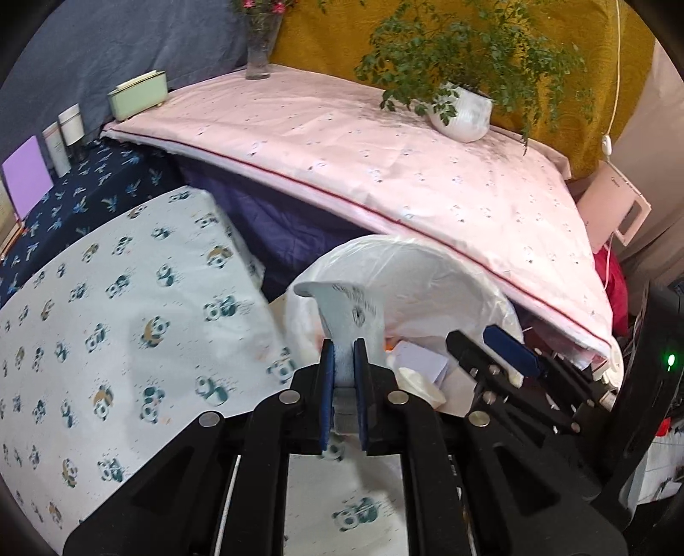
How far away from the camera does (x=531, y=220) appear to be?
372 millimetres

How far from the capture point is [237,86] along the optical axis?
64.4 centimetres

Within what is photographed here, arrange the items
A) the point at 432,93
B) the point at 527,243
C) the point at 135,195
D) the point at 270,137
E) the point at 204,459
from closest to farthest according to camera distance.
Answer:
the point at 204,459 < the point at 527,243 < the point at 270,137 < the point at 432,93 < the point at 135,195

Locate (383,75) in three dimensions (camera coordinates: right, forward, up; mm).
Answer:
(89, 444, 442)

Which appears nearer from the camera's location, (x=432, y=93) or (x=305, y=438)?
(x=305, y=438)

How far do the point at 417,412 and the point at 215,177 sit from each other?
0.711 metres

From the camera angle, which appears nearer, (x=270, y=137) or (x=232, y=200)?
(x=270, y=137)

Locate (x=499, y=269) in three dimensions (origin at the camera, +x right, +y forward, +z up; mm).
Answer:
(192, 283, 11)

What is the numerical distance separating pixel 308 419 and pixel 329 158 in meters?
0.351

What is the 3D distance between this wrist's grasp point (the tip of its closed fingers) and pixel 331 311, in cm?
1.9

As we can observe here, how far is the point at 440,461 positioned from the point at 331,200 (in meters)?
0.316

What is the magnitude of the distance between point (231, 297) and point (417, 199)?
256 mm

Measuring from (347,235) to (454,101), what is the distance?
15.77 inches

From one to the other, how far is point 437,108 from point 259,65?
0.689 m

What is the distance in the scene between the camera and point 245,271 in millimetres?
281

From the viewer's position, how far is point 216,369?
7.95 inches

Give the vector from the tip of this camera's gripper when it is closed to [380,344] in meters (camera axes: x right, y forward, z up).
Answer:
(0.019, 0.000, 0.001)

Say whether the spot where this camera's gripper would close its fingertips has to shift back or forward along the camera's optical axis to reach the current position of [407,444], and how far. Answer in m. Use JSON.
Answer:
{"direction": "back", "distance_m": 0.072}

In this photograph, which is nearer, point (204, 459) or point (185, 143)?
point (204, 459)

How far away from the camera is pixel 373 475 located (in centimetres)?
16.7

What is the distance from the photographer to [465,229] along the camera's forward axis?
308 mm

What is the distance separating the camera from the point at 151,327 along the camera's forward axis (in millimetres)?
212

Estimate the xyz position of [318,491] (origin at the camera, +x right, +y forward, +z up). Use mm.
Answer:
(-19, 153, -165)

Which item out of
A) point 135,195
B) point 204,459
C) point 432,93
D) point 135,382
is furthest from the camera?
point 135,195

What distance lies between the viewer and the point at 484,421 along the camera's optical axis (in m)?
0.063

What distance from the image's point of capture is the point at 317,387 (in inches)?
3.41

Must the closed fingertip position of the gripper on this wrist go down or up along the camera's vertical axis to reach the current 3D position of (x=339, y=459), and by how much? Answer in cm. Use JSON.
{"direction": "down", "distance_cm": 10.9}
